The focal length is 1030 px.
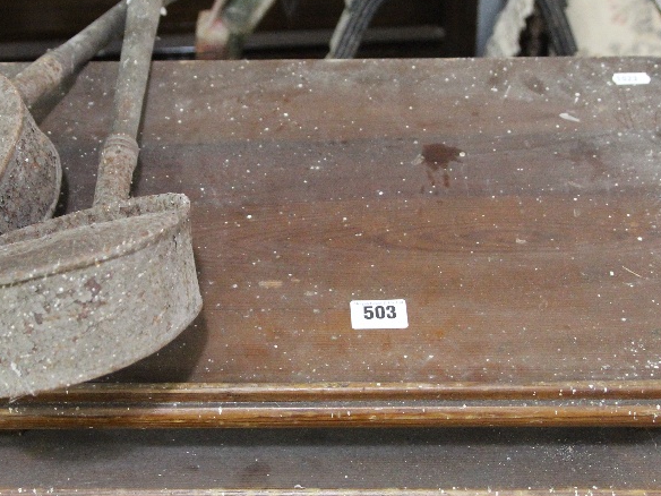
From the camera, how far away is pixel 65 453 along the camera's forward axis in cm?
100

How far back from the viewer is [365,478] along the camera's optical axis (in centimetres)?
98

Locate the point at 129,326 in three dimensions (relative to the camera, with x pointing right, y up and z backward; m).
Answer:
(-0.16, -0.06, -0.81)

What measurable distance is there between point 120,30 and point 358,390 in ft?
2.01

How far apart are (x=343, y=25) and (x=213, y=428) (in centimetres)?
69

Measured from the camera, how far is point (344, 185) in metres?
1.10

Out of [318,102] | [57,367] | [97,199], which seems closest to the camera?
[57,367]

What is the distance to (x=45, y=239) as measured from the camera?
0.84 meters

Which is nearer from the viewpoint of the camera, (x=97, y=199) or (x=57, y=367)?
(x=57, y=367)

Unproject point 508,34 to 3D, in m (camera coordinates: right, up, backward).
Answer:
(0.36, 0.43, -2.11)

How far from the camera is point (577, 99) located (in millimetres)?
1212

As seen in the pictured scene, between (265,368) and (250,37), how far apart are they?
3.69ft

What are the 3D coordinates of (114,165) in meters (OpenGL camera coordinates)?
(-0.21, 0.08, -1.01)

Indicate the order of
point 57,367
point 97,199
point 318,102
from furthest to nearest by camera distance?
point 318,102, point 97,199, point 57,367

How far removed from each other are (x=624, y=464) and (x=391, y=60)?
544 mm

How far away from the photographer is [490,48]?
2174mm

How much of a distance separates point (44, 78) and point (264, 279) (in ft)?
1.09

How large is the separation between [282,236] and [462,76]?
34 cm

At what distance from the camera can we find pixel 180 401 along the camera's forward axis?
923 mm

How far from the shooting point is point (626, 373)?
95 centimetres

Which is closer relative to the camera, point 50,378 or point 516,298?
point 50,378

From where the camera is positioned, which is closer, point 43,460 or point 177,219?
point 177,219

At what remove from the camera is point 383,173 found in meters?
1.12
